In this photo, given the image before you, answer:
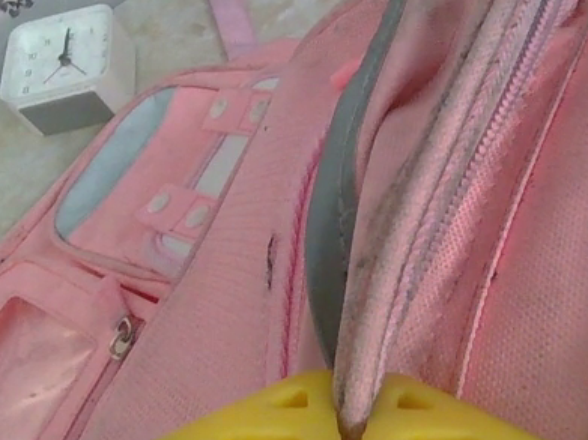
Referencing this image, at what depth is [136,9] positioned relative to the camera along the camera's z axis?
1.692 feet

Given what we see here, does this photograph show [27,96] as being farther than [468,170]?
Yes

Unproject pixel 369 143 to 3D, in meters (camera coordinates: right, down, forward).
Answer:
(0.015, -0.015, 0.116)

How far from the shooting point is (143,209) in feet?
1.099

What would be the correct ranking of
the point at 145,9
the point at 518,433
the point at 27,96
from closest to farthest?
1. the point at 518,433
2. the point at 27,96
3. the point at 145,9

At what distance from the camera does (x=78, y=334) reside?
31.3 cm

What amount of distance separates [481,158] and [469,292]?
2.1 centimetres

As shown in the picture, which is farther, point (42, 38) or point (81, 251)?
point (42, 38)

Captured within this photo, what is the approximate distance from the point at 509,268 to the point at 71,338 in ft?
0.891

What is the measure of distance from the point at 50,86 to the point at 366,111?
370 mm

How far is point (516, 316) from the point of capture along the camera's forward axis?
0.087 metres

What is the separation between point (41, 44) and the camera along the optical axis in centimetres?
45.1

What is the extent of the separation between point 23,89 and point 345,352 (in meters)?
0.419

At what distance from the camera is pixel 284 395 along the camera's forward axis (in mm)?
84

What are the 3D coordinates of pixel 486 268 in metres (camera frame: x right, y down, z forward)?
(0.031, 0.008, 0.092)

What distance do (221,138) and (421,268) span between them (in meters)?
0.265

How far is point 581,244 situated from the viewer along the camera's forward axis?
0.283 ft

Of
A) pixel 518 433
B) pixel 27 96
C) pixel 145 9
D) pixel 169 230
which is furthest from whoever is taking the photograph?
pixel 145 9

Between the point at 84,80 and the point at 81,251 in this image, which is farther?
the point at 84,80

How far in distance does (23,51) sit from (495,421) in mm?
464

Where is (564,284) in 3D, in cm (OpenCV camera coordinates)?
(4.0, 1.0, 8.5)

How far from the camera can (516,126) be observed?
0.098 meters

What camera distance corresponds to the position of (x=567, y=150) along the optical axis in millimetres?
95
